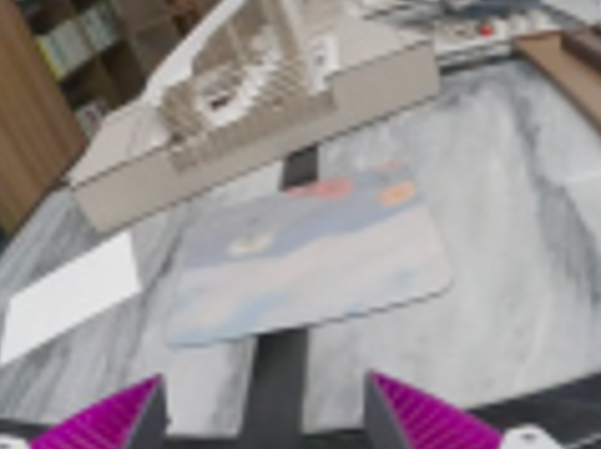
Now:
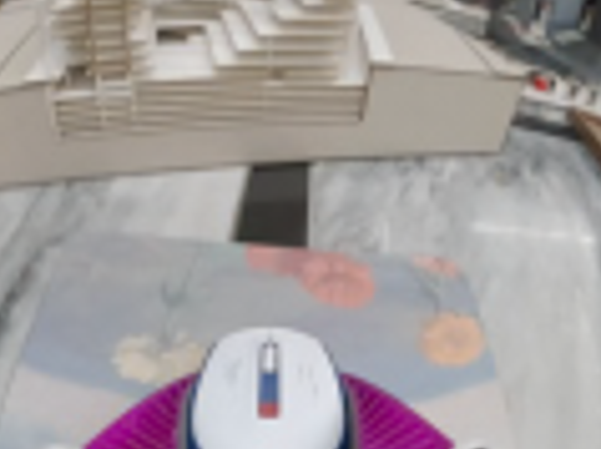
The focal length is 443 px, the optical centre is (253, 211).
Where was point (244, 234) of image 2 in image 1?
[285, 188]
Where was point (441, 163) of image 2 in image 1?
[399, 116]
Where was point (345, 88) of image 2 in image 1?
[318, 95]
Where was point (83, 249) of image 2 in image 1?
[204, 220]
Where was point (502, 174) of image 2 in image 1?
[443, 105]
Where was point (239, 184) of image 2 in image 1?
[280, 168]
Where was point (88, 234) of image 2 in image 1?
[205, 214]
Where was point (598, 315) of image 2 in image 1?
[509, 156]
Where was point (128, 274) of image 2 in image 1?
[229, 221]
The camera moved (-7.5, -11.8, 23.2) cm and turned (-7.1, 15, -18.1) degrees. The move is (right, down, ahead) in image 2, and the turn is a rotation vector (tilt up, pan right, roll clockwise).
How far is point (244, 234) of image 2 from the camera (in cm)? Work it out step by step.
Match in image 1: (285, 188)
Lens distortion: small
Corrected for the turn = (285, 188) rotated by (7.1, -15, 18.1) degrees = (184, 125)
Disparity in y = 125 − 234 = -109 px
Pixels from centre = 125 − 211 = -86 px
Depth = (focal length × move down − pixels from centre × move ahead) ÷ disparity = (443 × (-11.8) − (-86) × 23.2) ÷ (-109) = (-5227.4 − (-1995.2)) ÷ (-109) = -3232.2 ÷ (-109) = 29.7 cm
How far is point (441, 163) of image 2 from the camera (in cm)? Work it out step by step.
Match in image 1: (399, 116)
Lens distortion: too large to triangulate
Estimated depth ≈ 37.0 cm
